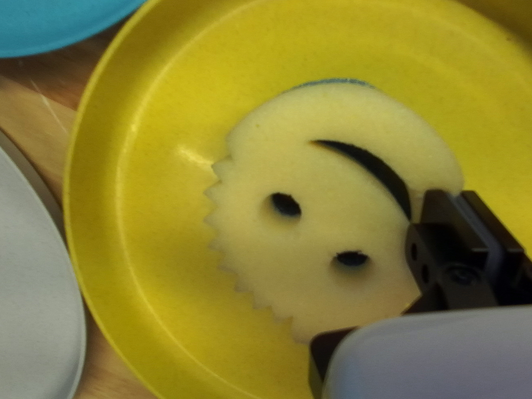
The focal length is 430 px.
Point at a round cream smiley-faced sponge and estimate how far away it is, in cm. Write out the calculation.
Location: (326, 233)
Edge pixels: (254, 302), (408, 108)
Size in the image = sqrt((408 - 254)**2 + (302 - 108)**2) = 248 px
Real size ~ 10.1 cm
Distance = focal length * real size / size in the image = 430 * 10.1 / 248 = 17.5 cm
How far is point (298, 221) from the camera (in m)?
0.169
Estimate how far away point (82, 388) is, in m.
0.265
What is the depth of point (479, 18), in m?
0.167
